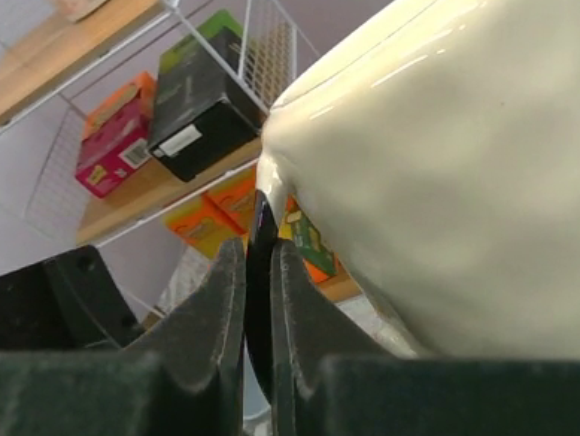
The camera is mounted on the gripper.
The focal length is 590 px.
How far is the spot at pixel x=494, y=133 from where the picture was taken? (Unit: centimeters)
11.1
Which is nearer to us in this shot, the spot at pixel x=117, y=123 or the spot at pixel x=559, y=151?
spot at pixel x=559, y=151
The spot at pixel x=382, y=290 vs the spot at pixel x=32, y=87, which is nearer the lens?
spot at pixel x=382, y=290
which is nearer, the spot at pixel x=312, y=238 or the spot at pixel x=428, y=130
spot at pixel x=428, y=130
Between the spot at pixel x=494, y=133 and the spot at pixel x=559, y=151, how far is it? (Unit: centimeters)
1.3
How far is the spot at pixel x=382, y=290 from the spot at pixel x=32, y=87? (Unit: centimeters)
44.9
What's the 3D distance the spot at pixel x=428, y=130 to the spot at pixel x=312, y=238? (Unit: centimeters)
59.0
